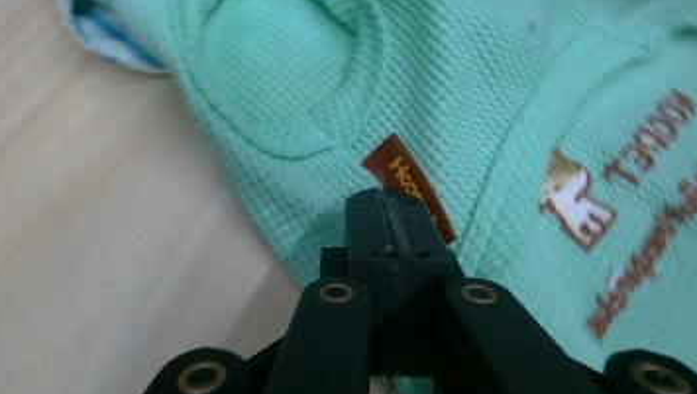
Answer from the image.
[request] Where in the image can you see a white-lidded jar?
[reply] not in view
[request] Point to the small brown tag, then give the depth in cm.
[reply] <409, 185>, 9.7 centimeters
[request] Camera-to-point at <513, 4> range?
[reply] 11.3 centimeters
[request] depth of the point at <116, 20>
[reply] 12.5 centimeters
